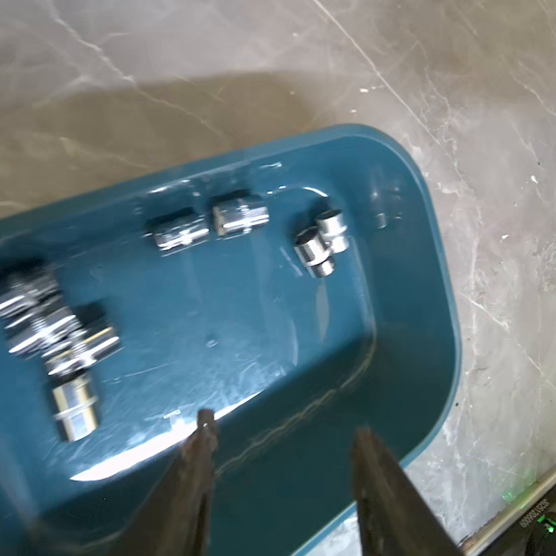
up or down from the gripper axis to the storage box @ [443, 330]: down
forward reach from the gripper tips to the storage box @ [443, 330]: 9.2 cm
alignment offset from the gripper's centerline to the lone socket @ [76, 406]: left: 9.1 cm; down: 3.9 cm
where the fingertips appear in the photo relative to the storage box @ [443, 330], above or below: below
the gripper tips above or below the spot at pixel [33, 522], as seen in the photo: above
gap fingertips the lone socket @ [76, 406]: 11.0 cm
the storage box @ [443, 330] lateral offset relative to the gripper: right: 9.4 cm
